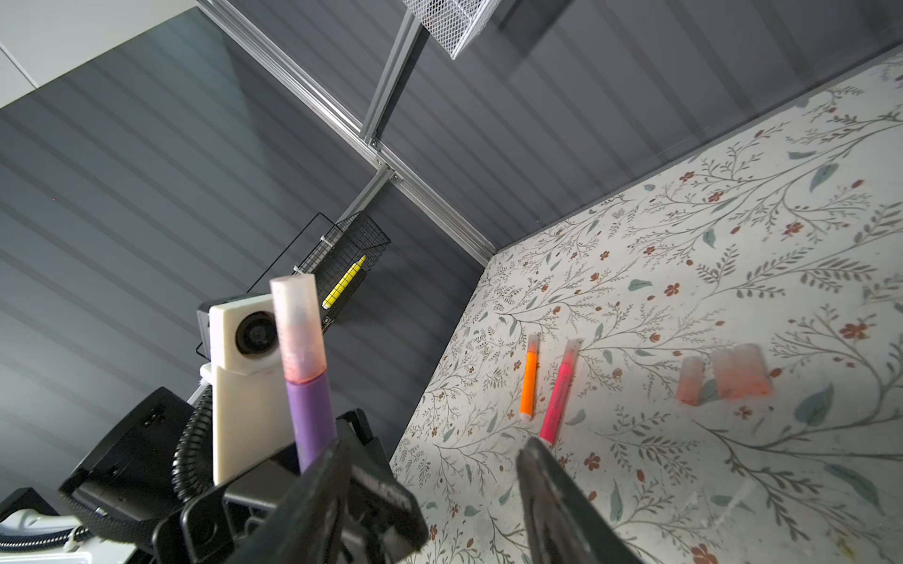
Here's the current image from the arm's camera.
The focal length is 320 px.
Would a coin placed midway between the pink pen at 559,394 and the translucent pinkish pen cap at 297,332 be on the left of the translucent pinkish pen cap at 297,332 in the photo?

No.

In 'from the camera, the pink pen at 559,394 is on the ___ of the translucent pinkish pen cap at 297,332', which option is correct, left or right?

Right.

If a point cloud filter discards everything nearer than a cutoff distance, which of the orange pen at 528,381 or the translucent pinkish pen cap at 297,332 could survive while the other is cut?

The orange pen.

